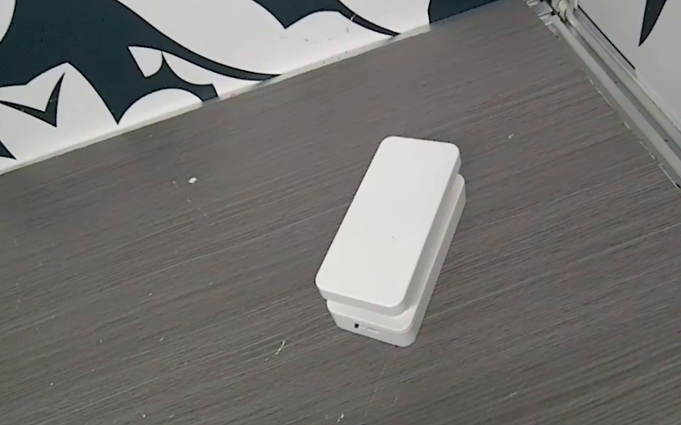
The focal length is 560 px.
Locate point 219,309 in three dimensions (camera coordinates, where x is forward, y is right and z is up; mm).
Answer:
(466, -96, -73)

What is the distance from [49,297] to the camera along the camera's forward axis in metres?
0.526

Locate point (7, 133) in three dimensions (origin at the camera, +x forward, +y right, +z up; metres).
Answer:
(0.665, -0.366, 0.082)

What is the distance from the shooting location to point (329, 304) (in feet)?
1.337

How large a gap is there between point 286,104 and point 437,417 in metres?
0.360

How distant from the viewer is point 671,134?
1.602 ft

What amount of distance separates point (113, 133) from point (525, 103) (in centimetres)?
46.8

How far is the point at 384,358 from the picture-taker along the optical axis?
0.399 meters

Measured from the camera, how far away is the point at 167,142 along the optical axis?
24.53 inches

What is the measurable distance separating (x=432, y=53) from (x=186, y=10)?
0.262 m

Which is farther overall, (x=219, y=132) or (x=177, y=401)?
(x=219, y=132)

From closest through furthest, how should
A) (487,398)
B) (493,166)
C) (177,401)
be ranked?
(487,398)
(177,401)
(493,166)

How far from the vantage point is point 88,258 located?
54.6 cm

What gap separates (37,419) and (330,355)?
0.752ft

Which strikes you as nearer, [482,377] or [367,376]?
[482,377]

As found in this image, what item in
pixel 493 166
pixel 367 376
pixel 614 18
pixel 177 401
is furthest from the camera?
pixel 614 18

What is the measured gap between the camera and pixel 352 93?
1.958 feet

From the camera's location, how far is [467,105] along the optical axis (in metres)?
0.540

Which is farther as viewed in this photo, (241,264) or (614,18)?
(614,18)

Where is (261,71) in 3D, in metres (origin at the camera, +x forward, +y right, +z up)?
(0.666, -0.088, 0.152)

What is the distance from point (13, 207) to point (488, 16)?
54.3 cm

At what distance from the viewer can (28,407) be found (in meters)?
0.457

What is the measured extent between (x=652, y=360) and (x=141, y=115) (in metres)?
0.575
